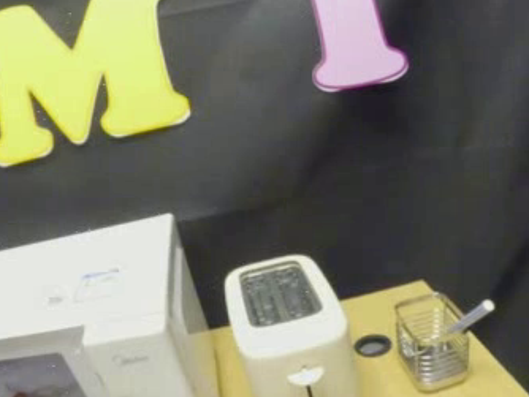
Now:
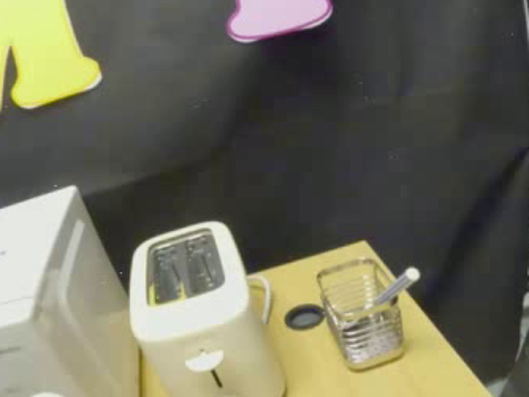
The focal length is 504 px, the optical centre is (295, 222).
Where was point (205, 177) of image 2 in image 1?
[283, 215]
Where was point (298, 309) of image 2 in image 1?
[366, 338]
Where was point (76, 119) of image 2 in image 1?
[161, 150]
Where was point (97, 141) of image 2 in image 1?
[181, 173]
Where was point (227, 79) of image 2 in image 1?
[308, 125]
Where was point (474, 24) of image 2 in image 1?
out of view
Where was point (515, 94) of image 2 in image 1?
out of view
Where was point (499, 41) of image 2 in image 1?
out of view
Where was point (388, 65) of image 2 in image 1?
[452, 119]
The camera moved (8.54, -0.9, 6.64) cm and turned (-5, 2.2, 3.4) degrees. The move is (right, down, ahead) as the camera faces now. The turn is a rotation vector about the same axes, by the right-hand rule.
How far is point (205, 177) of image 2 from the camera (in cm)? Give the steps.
In image 1: (283, 215)
Lens distortion: too large to triangulate
Depth ≈ 82.8 cm
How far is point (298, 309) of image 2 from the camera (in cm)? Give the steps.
In image 1: (366, 338)
Lens distortion: too large to triangulate
Depth ≈ 68.5 cm
